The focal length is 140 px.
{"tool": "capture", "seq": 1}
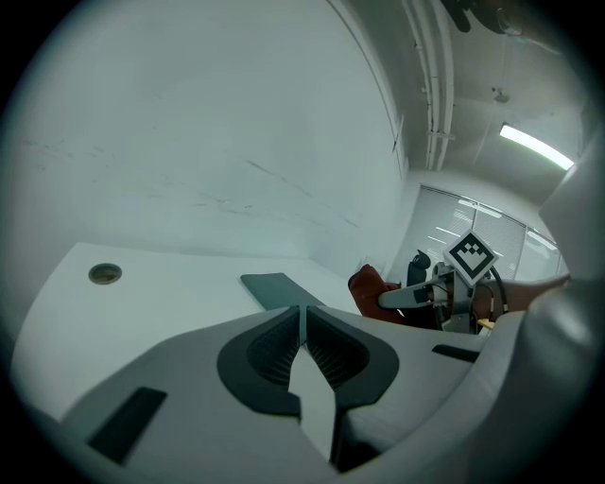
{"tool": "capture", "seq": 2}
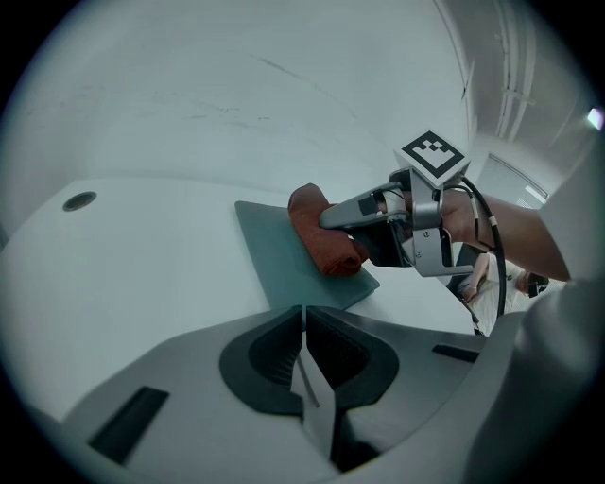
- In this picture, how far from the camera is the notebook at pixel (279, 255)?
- About 0.179 meters.
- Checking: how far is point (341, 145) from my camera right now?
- About 0.420 meters.
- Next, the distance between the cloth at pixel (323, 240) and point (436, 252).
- About 0.127 meters.
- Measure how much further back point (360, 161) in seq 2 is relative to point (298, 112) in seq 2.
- About 0.193 meters.
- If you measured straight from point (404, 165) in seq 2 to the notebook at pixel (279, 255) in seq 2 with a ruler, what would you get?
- About 0.180 meters.
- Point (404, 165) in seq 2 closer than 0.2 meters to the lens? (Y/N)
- Y.
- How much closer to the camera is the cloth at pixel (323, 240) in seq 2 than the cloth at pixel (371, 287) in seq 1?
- 0.051 meters.
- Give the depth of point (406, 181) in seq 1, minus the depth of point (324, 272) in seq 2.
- 2.236 meters.
